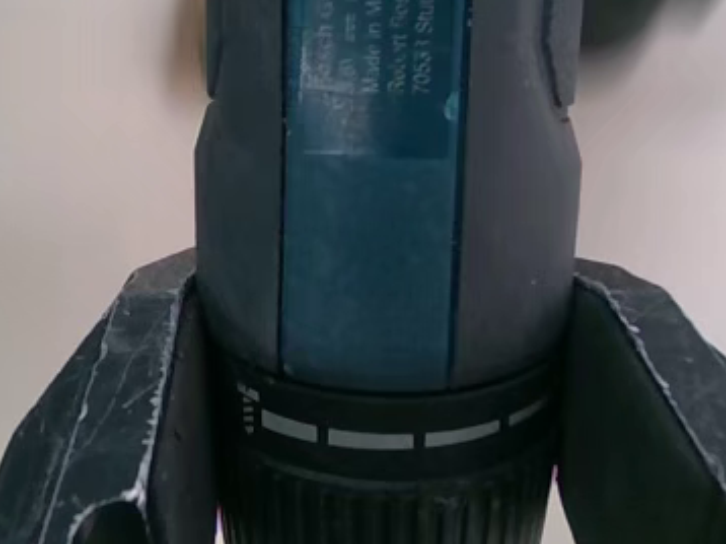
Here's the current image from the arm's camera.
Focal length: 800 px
Q1. i need the depth for the electric screwdriver at (382, 110)
A1. 6.5 centimetres

Q2. How far from the camera would you say pixel (325, 181) is?
A2. 6.7 centimetres

Q3. distance camera pixel (335, 538)
A3. 7.9 centimetres

